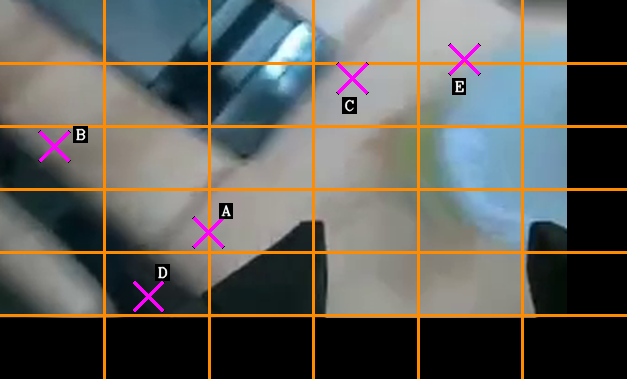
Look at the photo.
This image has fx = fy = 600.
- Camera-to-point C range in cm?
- 33.4 centimeters
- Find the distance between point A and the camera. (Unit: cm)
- 33.3 centimeters
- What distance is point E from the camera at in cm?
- 33.9 centimeters
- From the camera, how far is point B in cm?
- 32.3 centimeters
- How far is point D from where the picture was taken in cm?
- 31.8 centimeters
